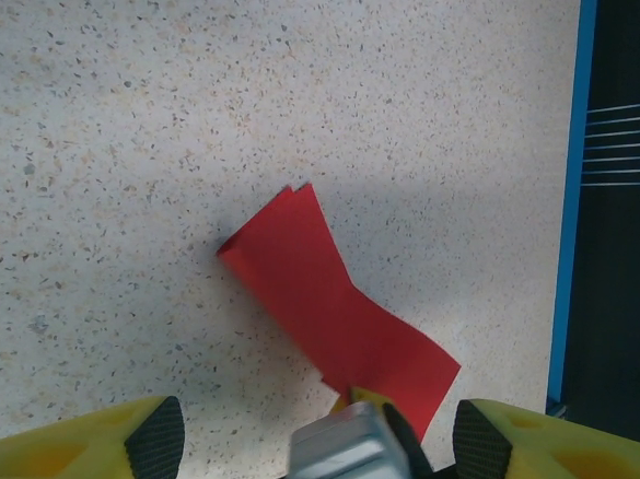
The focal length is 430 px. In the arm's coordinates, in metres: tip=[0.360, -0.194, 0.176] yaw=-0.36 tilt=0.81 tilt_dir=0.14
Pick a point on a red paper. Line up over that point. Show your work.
Red paper: pixel (283, 254)
Spot straight below the gripper: (98, 301)
Offset right in the image ≈ 0.117 m
Offset up in the image ≈ 0.016 m
Image right, in the arm's axes = (cos(yaw), sin(yaw)) = (cos(-0.36), sin(-0.36)) = (0.936, -0.352)
Image up, in the arm's axes = (-sin(yaw), cos(yaw)) = (0.352, 0.936)
Move = offset right * image right + offset up * image up = 0.117 * (0.936, -0.352) + 0.016 * (0.352, 0.936) = (0.115, -0.026) m
Goal = tip + move = (0.360, -0.194) + (0.115, -0.026) = (0.475, -0.220) m
Length of the move = sqrt(0.115^2 + (-0.026)^2) = 0.118 m
Lined up to begin with (within 0.02 m)? 0.118 >= 0.02, so no
